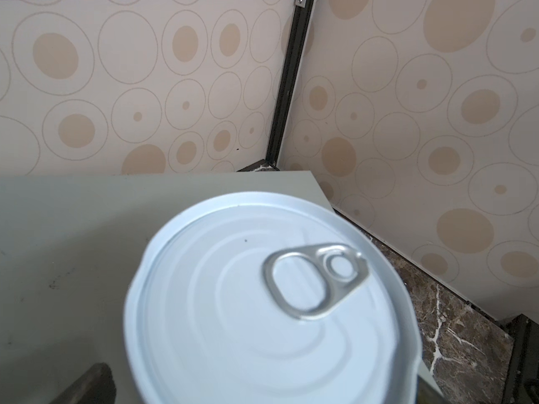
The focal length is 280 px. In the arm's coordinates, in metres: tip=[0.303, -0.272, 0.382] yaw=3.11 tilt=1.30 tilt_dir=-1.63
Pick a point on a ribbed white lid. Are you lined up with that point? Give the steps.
Ribbed white lid: pixel (265, 328)
Spot straight below the gripper: (247, 382)
Error right in the picture ≈ 0.000 m
Error up in the picture ≈ 0.001 m
Picture right, in the arm's axes = (cos(yaw), sin(yaw)) = (cos(3.11), sin(3.11)) = (-1.000, 0.032)
Picture up, in the arm's axes = (-sin(yaw), cos(yaw)) = (-0.032, -1.000)
Move = error right * picture right + error up * picture up = 0.000 * (-1.000, 0.032) + 0.001 * (-0.032, -1.000) = (0.000, -0.001) m
Target = tip + move = (0.303, -0.272) + (0.000, -0.001) = (0.303, -0.273) m
Distance to move = sqrt(0.000^2 + (-0.001)^2) = 0.001 m
Lined up (within 0.02 m)? 0.001 < 0.02, so yes
